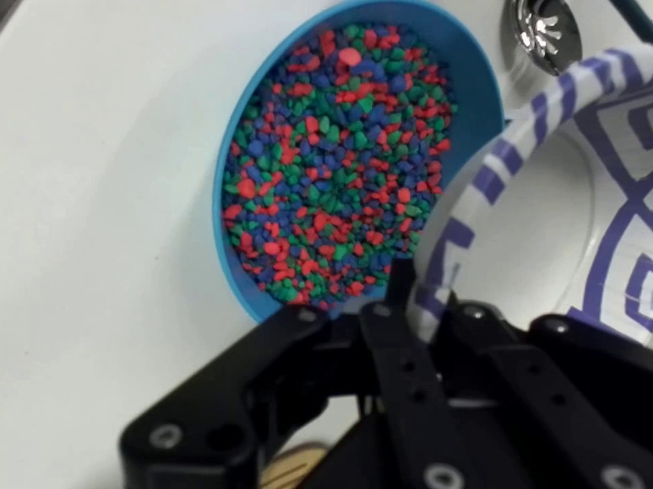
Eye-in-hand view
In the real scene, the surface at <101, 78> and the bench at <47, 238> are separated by 79 millimetres, point to point.
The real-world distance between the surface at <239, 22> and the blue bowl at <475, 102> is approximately 133 millimetres.
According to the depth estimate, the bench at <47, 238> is 234 millimetres from the camera.
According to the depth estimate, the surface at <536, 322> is 128 millimetres from the camera.
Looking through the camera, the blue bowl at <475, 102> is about 277 millimetres away.
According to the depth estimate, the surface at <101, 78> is 223 millimetres from the camera.
